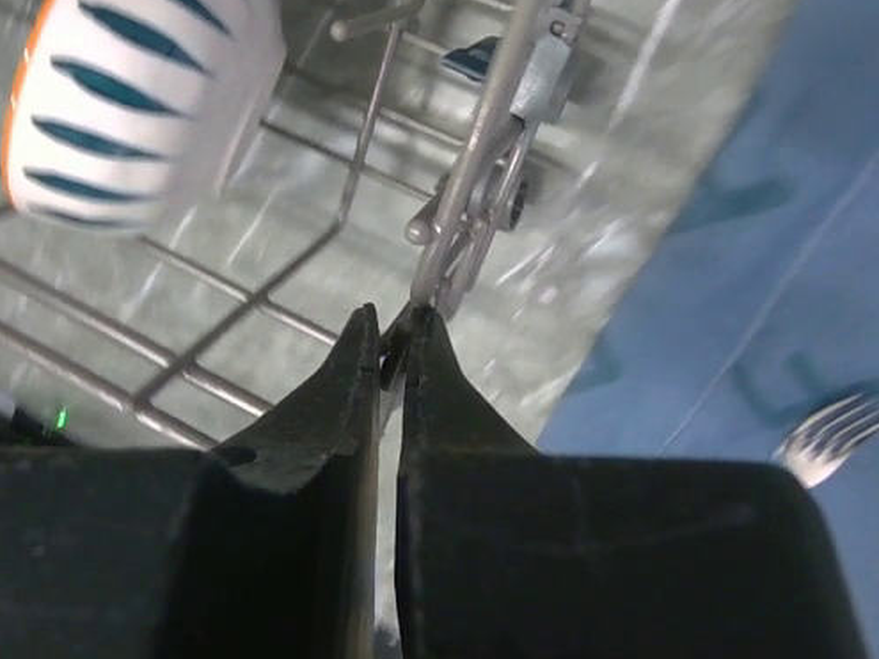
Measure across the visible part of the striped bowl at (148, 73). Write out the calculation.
Real span ≈ 6.8 cm
Opposite edges: (37, 20), (261, 112)
Span in pixels = √((261 − 37)² + (112 − 20)²) = 242 px
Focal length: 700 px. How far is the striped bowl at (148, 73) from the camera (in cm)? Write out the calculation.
Distance = focal length × real span / span in pixels = 700 × 6.8 / 242 = 19.7 cm
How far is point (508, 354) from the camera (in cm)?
31.9
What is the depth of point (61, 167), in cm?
18.8
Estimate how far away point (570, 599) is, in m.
0.030
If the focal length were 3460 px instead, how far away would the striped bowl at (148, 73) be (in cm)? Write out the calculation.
Distance = focal length × real span / span in pixels = 3460 × 6.8 / 242 = 97.2 cm
